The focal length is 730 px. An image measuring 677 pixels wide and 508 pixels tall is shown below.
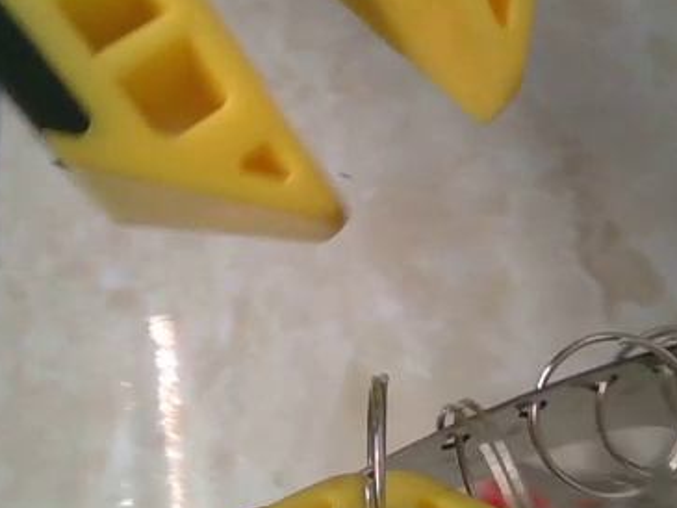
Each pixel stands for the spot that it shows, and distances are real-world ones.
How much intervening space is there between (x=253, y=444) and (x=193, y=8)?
0.749ft

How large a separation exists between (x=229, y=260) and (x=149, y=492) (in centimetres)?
10.2

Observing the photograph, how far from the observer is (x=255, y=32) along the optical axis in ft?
1.268

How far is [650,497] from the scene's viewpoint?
25.1 cm

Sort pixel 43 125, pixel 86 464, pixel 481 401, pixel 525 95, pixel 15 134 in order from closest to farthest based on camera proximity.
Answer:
1. pixel 43 125
2. pixel 481 401
3. pixel 86 464
4. pixel 525 95
5. pixel 15 134

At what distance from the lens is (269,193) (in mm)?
95

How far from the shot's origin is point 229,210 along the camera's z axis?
3.80 inches

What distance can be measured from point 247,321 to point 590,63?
199 mm

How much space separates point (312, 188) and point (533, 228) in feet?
0.746

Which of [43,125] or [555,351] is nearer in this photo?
[43,125]

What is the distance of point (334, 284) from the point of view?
1.031 feet

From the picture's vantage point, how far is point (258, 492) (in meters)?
0.283

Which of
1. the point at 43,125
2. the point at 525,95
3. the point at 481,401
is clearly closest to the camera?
the point at 43,125

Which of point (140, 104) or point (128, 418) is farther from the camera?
point (128, 418)

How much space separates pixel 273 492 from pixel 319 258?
99mm

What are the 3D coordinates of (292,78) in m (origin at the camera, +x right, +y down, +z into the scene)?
(-0.023, -0.088, 0.368)

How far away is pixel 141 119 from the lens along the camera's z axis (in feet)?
0.290

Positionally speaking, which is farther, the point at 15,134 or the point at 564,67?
the point at 15,134

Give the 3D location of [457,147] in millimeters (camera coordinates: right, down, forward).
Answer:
(55, -49, 332)

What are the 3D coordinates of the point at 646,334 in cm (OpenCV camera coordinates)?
(11.9, 3.1, 27.8)

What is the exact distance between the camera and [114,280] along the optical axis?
337 millimetres

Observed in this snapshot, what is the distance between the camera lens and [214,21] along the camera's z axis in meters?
0.090

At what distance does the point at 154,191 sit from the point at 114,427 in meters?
0.238
